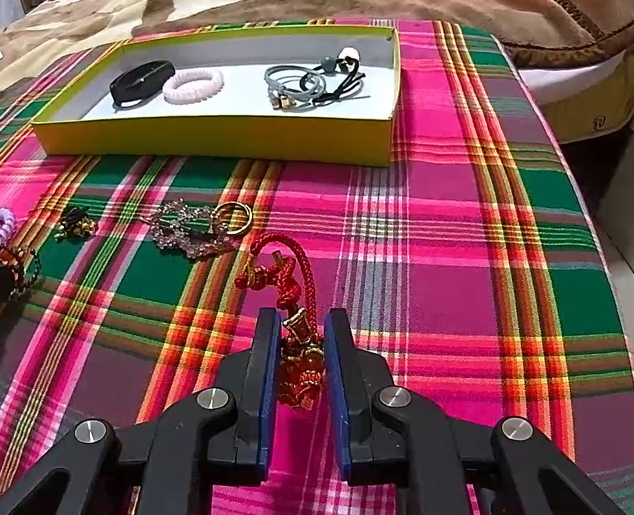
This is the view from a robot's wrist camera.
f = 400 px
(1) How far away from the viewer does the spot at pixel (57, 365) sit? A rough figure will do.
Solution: 0.16 meters.
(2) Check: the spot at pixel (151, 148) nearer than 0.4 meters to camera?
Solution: Yes.
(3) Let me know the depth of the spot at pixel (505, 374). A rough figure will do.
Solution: 0.14 meters.
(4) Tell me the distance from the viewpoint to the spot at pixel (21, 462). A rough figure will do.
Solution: 0.12 meters.
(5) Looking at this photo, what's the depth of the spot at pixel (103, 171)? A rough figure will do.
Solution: 0.25 meters.
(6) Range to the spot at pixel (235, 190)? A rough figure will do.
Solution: 0.22 meters.
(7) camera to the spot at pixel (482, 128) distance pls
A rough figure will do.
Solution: 0.25 meters.
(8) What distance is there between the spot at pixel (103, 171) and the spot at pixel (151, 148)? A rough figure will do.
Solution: 0.04 meters.
